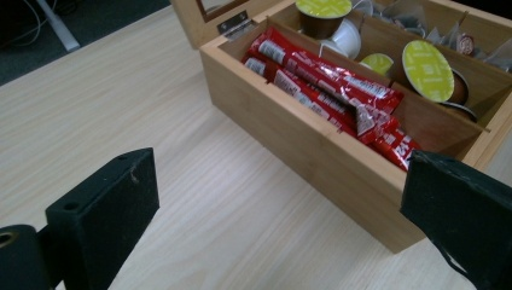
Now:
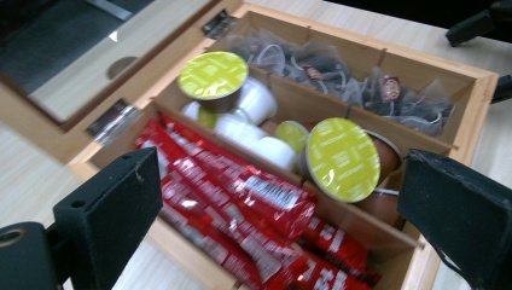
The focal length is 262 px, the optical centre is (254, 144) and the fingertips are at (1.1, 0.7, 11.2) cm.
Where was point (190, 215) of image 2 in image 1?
[303, 86]
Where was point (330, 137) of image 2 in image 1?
[420, 52]
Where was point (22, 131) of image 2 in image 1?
[182, 8]
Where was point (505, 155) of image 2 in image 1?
out of view
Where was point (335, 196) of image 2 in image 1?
[420, 91]
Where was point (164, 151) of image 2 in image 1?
[281, 47]
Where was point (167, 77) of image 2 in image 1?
[280, 5]
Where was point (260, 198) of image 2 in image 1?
[356, 88]
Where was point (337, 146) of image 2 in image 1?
[425, 60]
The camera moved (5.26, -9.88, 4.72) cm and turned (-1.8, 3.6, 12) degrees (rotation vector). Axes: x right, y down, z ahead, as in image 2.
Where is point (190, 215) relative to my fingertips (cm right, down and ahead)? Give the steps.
In image 1: (303, 86)
Lens distortion: small
With the camera's turn undone = (303, 86) rotated by (1.8, -3.6, -12) degrees = (273, 71)
Disparity in y = 71 - 215 = -144 px
Pixels from centre = 71 - 144 = -73 px
Depth = (focal length × move down - pixels from centre × move ahead) / disparity = (262 × (-9.88) - (-73) × 4.72) / (-144) = (-2588.56 - (-344.56)) / (-144) = -2244 / (-144) = 15.6 cm
Right of the camera = (x - centre x) × depth / focal length = (190 - 254) × 15.6 / 262 = -3.8 cm
Down from the camera = (y - centre y) × depth / focal length = (215 - 144) × 15.6 / 262 = 4.2 cm
Offset = (right, down, depth) - fingertips = (-3.8, 4.2, 15.6) - (1.1, 0.7, 11.2) = (-4.9, 3.5, 4.4) cm
Between the fingers? no
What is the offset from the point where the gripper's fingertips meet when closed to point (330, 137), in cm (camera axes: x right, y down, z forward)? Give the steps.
In image 1: (420, 52)
Lens distortion: small
With the camera's turn undone = (420, 52) rotated by (1.8, -3.6, -12) degrees = (377, 16)
Disparity in y = 16 - 137 = -121 px
Pixels from centre = 16 - 144 = -128 px
Depth = (focal length × move down - pixels from centre × move ahead) / disparity = (262 × (-9.88) - (-128) × 4.72) / (-121) = (-2588.56 - (-604.16)) / (-121) = -1984.4 / (-121) = 16.4 cm
Right of the camera = (x - centre x) × depth / focal length = (330 - 254) × 16.4 / 262 = 4.8 cm
Down from the camera = (y - centre y) × depth / focal length = (137 - 144) × 16.4 / 262 = -0.4 cm
Offset = (right, down, depth) - fingertips = (4.8, -0.4, 16.4) - (1.1, 0.7, 11.2) = (3.7, -1.1, 5.2) cm
Between the fingers? no
